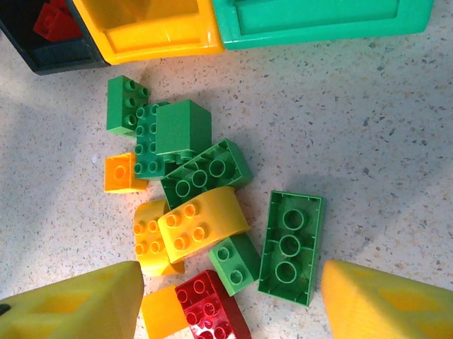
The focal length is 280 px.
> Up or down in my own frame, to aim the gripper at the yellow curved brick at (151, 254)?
down
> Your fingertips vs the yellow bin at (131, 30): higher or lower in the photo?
Lower
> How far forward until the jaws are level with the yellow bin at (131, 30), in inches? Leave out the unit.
7.1
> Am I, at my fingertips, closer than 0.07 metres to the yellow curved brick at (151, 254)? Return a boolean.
False
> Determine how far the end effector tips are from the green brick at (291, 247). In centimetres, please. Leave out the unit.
9.3
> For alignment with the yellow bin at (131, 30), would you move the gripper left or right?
left
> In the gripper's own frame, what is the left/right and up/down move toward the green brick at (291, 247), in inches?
right by 1.5 and down by 1.9
